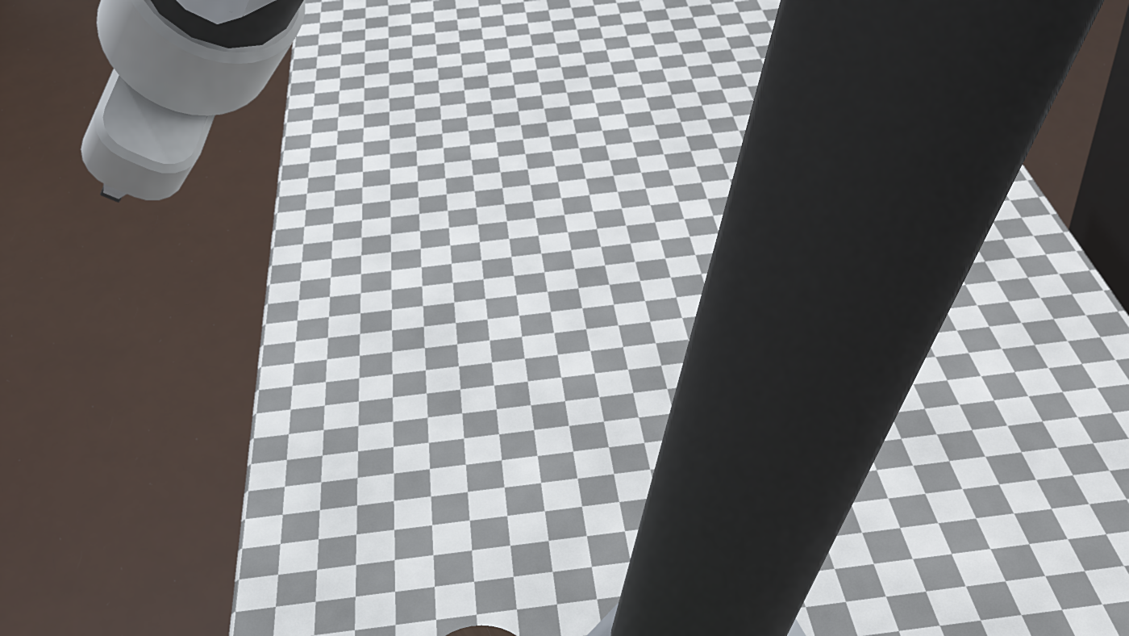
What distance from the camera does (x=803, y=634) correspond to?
50.1cm

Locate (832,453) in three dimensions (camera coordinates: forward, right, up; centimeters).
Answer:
(33.1, 7.2, -3.6)

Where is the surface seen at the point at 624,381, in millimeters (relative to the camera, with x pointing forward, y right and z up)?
(810, 39, -41)

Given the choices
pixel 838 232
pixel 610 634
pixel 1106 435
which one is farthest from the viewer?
pixel 1106 435

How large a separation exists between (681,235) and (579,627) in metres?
0.35

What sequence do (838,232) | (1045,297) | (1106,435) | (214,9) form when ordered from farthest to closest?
1. (1045,297)
2. (1106,435)
3. (214,9)
4. (838,232)

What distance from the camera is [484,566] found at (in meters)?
0.70

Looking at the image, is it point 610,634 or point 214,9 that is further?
point 610,634

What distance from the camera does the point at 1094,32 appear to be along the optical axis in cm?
251.2

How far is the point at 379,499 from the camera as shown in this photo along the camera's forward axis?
746mm

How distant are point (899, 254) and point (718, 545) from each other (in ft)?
0.43

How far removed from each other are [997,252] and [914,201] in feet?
2.20

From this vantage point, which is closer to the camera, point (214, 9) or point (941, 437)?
point (214, 9)

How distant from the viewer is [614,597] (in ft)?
2.24

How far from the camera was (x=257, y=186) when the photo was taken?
89.07 inches

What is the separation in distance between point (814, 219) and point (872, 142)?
2.6cm

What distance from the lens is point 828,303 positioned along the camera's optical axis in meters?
0.29

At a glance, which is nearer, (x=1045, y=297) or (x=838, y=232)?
(x=838, y=232)

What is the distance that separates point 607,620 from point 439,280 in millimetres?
433

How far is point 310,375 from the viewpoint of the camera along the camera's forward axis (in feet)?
2.73

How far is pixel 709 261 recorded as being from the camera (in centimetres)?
89.9

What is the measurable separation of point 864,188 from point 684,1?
0.98 meters

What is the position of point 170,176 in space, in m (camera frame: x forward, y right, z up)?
(0.492, -0.156, 0.056)
